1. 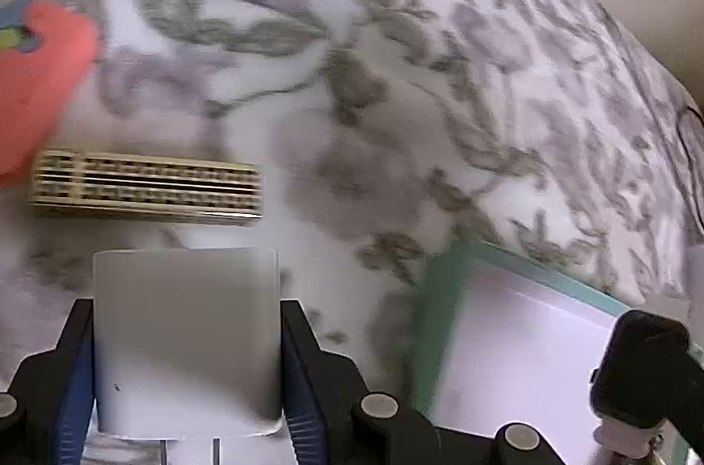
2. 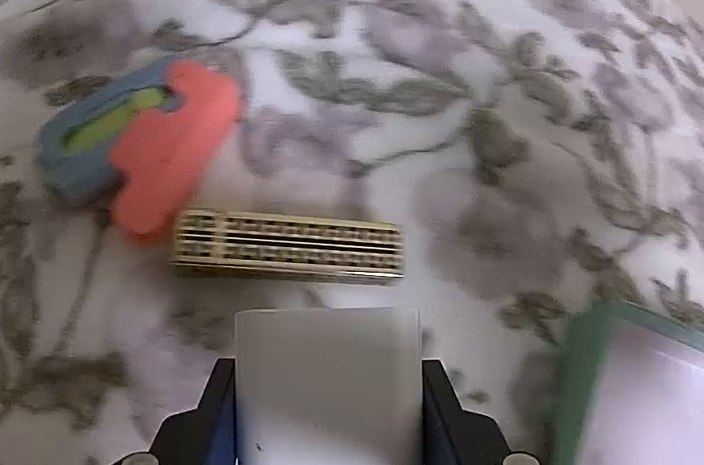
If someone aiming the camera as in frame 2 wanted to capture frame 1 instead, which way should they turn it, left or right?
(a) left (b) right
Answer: b
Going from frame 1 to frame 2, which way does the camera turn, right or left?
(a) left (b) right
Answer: a
